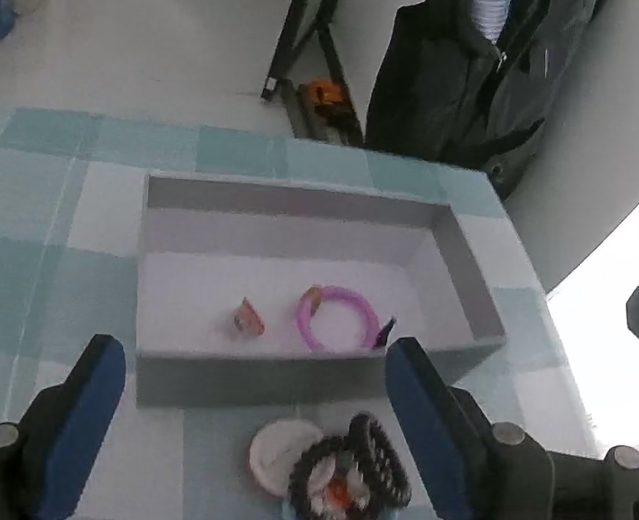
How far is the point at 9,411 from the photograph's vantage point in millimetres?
164

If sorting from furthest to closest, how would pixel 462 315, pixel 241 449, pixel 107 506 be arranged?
pixel 462 315
pixel 241 449
pixel 107 506

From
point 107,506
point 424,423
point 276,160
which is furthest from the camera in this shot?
point 276,160

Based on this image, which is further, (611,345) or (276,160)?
(611,345)

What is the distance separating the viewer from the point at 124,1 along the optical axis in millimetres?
1248

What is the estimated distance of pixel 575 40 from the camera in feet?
1.236

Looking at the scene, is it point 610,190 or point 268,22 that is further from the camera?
point 268,22

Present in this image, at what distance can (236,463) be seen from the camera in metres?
0.196

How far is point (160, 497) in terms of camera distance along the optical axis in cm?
17.3

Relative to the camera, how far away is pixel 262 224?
24.9 cm

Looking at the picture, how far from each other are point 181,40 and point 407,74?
95.1 centimetres

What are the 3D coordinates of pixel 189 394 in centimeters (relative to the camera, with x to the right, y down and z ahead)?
(-5.6, 6.0, 18.7)

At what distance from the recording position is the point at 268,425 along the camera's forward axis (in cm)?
21.4

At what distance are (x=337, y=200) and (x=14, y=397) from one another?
19.7cm

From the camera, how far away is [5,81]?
84.1 centimetres

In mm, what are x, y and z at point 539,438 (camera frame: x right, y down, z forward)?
(153, 121, 263)

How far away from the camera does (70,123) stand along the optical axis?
28.3 centimetres

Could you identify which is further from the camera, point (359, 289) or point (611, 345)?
point (611, 345)

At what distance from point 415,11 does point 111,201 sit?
526 mm

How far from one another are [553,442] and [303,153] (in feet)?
0.951

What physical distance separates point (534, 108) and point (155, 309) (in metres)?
0.436

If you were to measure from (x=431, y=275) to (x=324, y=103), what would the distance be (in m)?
0.926

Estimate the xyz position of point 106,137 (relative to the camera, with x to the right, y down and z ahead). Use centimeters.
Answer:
(-15.2, -8.8, 28.9)
